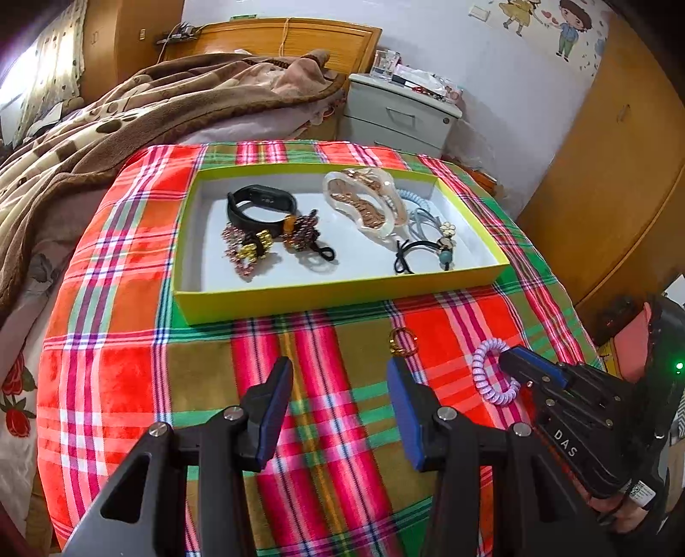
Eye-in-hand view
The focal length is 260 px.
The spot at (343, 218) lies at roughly 24.2 cm from the camera.
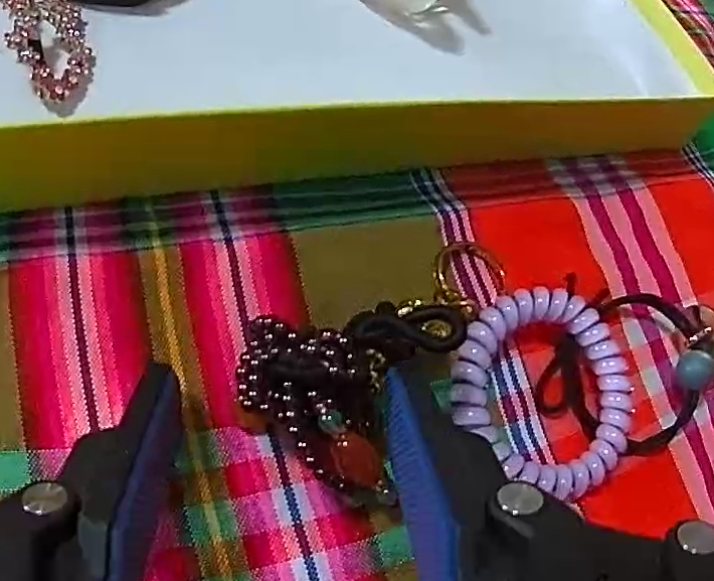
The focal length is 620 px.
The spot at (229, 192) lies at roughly 14.8 cm from the camera.
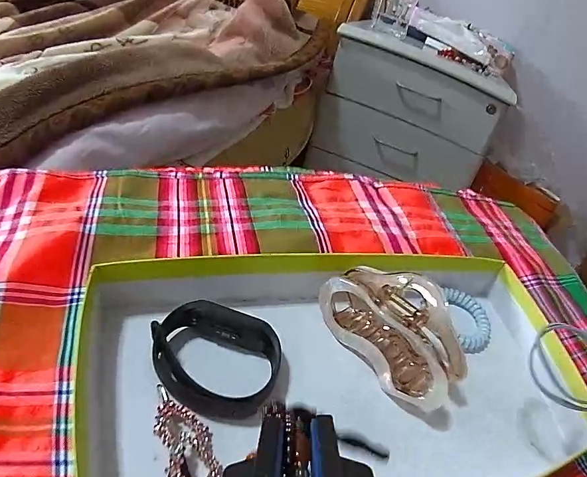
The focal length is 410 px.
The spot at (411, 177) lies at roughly 91.8 cm from the camera.
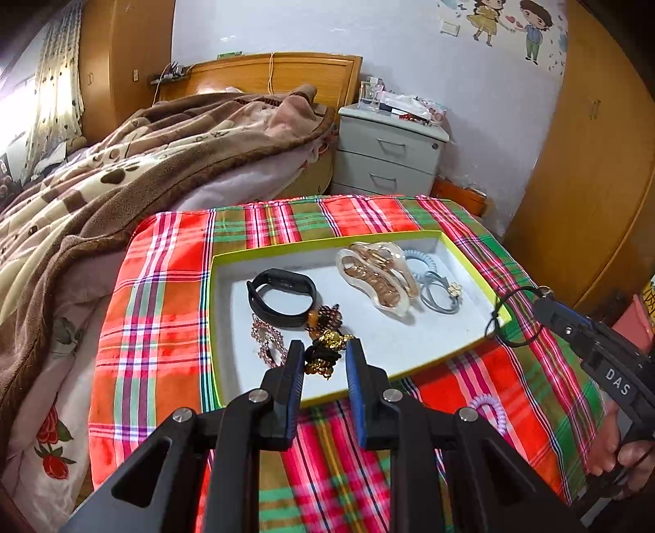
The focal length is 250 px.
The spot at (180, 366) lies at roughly 17.7 cm from the camera.
